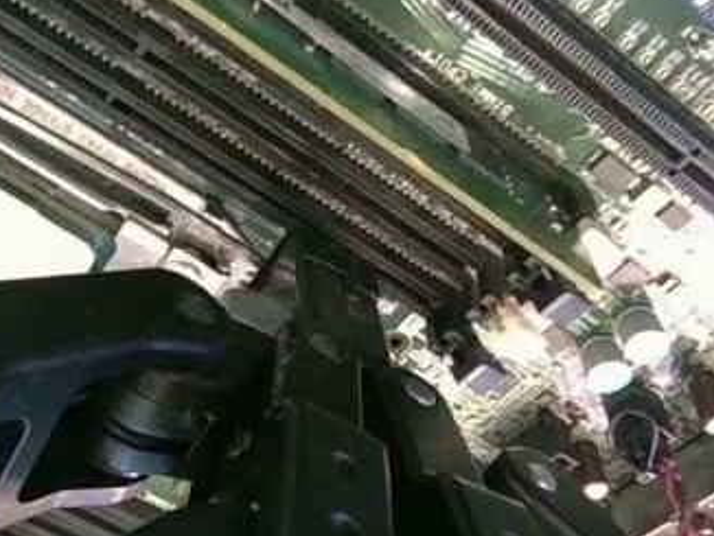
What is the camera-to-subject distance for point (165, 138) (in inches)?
5.92

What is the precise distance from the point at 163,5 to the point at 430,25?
42 millimetres

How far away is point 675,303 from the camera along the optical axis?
0.174 metres

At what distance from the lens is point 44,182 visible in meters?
0.152

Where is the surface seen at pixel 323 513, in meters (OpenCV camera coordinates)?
(-0.003, 0.024, 0.083)

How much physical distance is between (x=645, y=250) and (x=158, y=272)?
93 millimetres

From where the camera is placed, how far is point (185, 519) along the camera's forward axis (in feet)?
0.272

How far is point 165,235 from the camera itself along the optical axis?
16.0cm

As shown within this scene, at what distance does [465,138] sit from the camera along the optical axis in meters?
0.153

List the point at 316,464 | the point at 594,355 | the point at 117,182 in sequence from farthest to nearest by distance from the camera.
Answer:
the point at 594,355 → the point at 117,182 → the point at 316,464

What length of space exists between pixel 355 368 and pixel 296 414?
0.029 meters

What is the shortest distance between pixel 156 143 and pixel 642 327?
0.315ft

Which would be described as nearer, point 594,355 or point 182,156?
point 182,156

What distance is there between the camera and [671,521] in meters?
0.187

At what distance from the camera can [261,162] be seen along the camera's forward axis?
0.503ft

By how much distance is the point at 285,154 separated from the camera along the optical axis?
151 mm

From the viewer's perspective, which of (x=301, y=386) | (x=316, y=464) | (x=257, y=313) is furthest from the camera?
(x=257, y=313)

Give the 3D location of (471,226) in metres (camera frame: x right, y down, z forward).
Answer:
(0.020, -0.007, 0.161)

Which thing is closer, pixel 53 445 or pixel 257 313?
pixel 53 445

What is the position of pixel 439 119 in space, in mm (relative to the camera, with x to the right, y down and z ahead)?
(13, -25, 150)

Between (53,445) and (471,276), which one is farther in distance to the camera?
(471,276)

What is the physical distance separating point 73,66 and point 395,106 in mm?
54

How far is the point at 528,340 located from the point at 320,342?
0.044 meters
